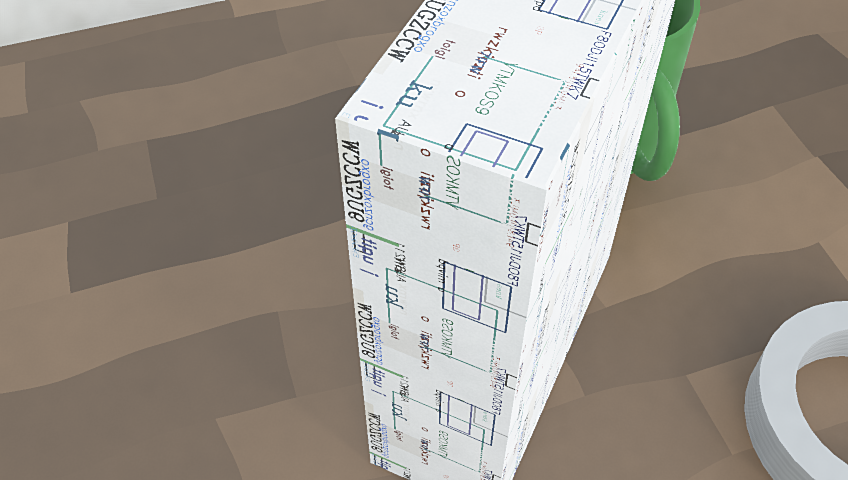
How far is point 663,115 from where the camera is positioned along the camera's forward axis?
1.432 ft

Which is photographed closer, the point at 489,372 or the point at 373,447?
the point at 489,372

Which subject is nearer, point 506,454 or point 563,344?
point 506,454

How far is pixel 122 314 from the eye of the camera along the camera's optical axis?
0.452 meters

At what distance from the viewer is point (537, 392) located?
0.371m

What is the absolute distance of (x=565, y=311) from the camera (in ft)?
1.196

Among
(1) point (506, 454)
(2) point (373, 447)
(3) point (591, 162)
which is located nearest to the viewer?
(3) point (591, 162)

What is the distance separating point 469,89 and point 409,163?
0.027 metres

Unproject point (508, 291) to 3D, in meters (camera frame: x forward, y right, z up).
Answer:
(0.263, 0.024, -0.015)

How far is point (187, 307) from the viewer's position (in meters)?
0.455

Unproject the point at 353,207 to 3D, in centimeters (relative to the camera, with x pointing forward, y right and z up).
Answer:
(26.7, -2.0, 0.9)

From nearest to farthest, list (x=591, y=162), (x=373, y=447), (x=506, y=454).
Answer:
(x=591, y=162), (x=506, y=454), (x=373, y=447)

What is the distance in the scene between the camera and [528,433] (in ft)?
1.297

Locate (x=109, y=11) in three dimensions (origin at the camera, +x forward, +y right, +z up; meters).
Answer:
(0.706, -0.241, 0.175)

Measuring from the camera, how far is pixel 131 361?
1.430 ft

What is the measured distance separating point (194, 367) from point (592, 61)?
261 millimetres

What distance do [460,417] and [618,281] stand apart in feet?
0.533

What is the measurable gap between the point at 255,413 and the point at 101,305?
102mm

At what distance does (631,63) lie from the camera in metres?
0.292

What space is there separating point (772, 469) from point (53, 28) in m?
0.589

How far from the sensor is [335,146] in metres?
0.525

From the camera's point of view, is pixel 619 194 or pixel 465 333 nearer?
pixel 465 333

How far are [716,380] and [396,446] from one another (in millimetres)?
158
